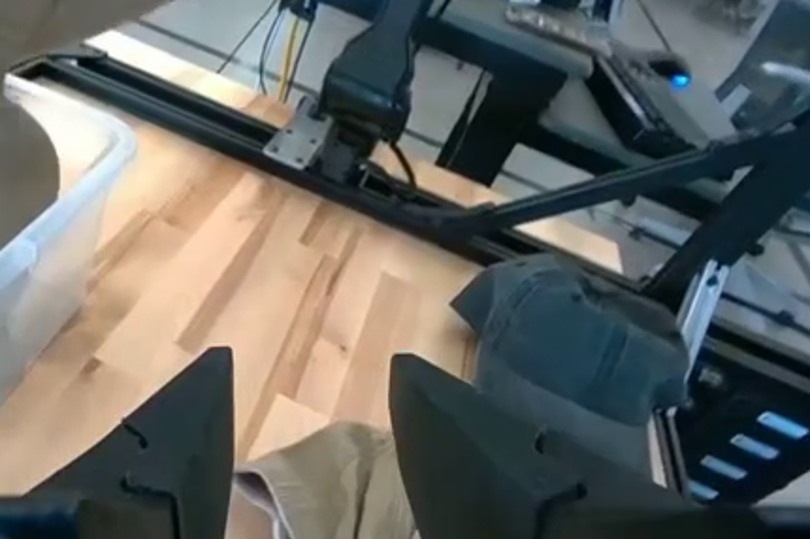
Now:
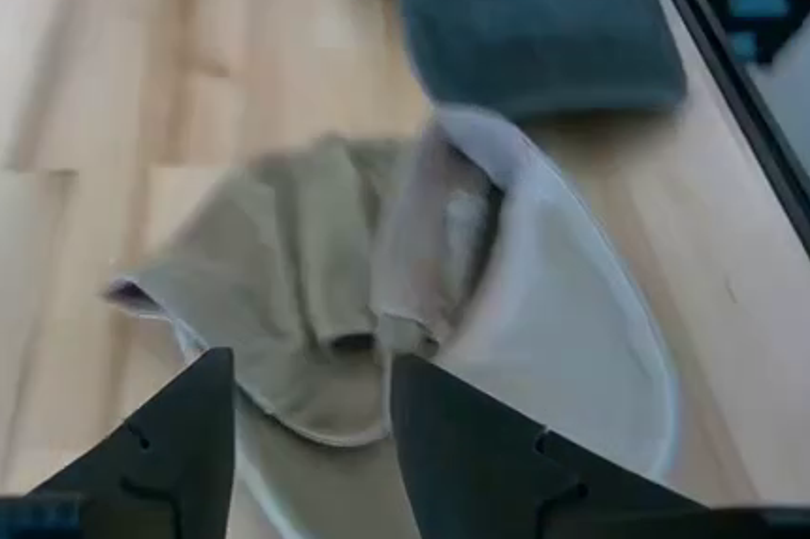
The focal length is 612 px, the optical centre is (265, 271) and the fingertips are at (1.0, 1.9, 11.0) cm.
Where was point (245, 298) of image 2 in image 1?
[318, 518]
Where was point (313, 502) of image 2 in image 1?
out of view
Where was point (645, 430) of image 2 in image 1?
out of view
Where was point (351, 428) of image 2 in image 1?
out of view
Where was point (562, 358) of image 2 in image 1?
out of view
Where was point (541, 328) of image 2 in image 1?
out of view
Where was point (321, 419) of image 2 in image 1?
out of view
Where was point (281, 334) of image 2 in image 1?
out of view
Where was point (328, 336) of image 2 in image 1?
out of view
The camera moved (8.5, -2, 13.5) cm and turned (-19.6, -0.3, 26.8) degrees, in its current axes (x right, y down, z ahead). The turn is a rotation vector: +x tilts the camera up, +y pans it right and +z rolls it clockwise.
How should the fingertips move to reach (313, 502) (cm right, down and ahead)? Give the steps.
Same point in image 1: out of view, so can't triangulate
Estimated depth ≈ 23.8 cm
Right of the camera = (x - centre x) · depth / focal length = (313 - 265) · 23.8 / 612 = 1.9 cm
Down from the camera = (y - centre y) · depth / focal length = (502 - 271) · 23.8 / 612 = 9.0 cm
From the fingertips = (right, down, depth) - fingertips = (1.9, 9.0, 23.8) - (1.0, 1.9, 11.0) = (0.9, 7.1, 12.8) cm
Between the fingers? no
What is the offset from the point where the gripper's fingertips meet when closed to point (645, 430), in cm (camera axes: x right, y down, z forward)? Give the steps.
Same point in image 1: out of view, so can't triangulate
Estimated depth ≈ 23.3 cm
Right of the camera = (x - centre x) · depth / focal length = (645 - 265) · 23.3 / 612 = 14.5 cm
Down from the camera = (y - centre y) · depth / focal length = (430 - 271) · 23.3 / 612 = 6.1 cm
From the fingertips = (right, down, depth) - fingertips = (14.5, 6.1, 23.3) - (1.0, 1.9, 11.0) = (13.5, 4.2, 12.3) cm
Between the fingers? no
